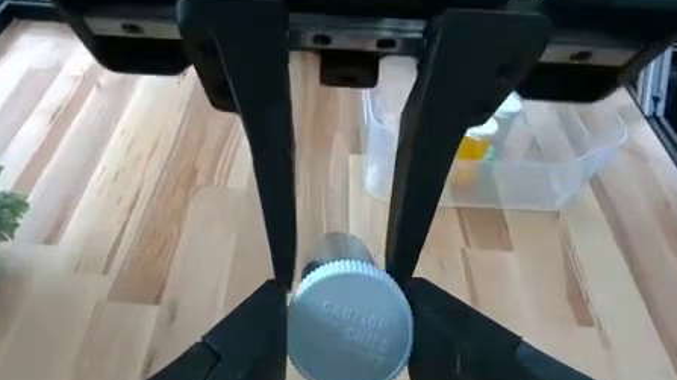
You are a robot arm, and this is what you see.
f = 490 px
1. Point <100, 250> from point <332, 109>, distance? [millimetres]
262 millimetres
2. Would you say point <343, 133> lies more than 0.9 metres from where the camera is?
no
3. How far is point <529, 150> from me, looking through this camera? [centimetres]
48.3 centimetres
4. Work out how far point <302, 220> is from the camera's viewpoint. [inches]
15.8 inches
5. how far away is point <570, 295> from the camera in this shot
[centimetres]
37.3 centimetres
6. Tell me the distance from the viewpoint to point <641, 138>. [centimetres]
51.9 centimetres
